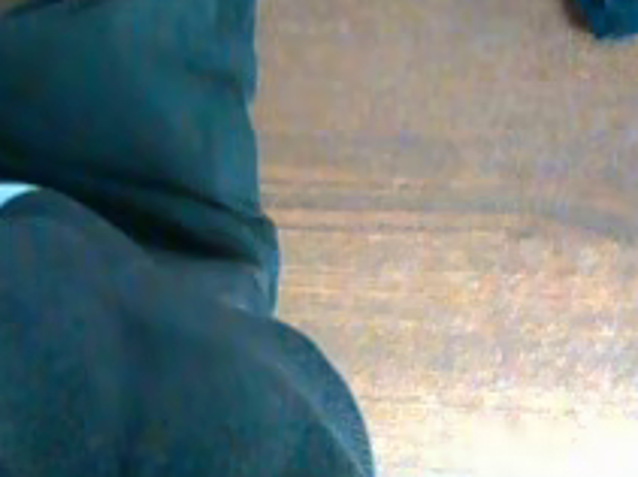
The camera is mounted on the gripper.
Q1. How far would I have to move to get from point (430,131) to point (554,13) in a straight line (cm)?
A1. They're about 7.7 cm apart.

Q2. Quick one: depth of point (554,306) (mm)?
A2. 451 mm or so.

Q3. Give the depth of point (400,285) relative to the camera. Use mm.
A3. It's roughly 446 mm from the lens.

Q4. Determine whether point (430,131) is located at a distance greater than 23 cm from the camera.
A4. yes

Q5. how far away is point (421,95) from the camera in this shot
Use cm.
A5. It's 45.9 cm away.

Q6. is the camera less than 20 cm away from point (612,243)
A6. no

